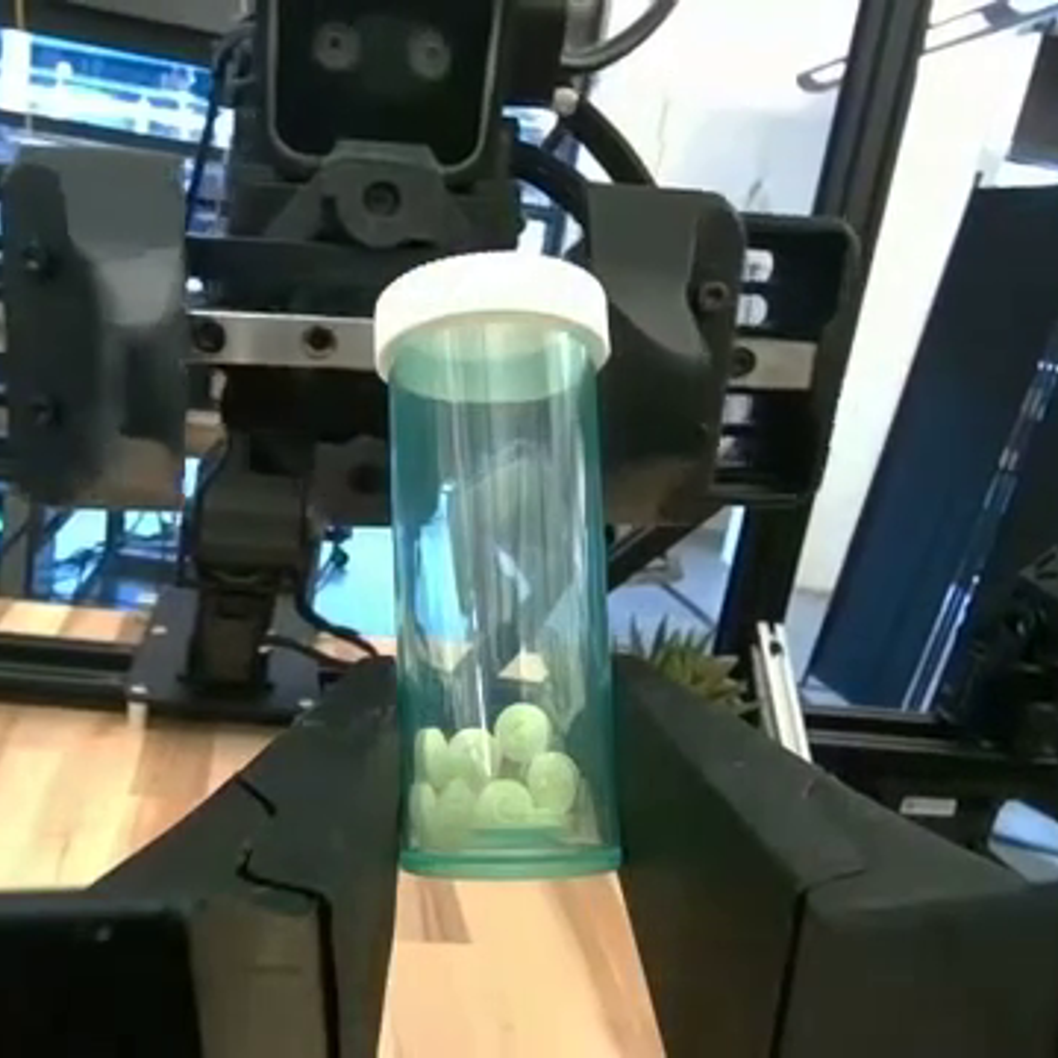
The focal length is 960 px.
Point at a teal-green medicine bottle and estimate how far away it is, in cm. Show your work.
Position in the image: (492, 318)
Opposite edges: (490, 253), (504, 876)
Size in the image = √((504 − 490)² + (876 − 253)²) = 623 px
Physical size ≈ 6.3 cm
Depth = focal length × physical size ÷ size in the image = 960 × 6.3 ÷ 623 = 9.7 cm
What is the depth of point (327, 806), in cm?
7.0
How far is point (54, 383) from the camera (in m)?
0.154
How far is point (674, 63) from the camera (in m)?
3.650
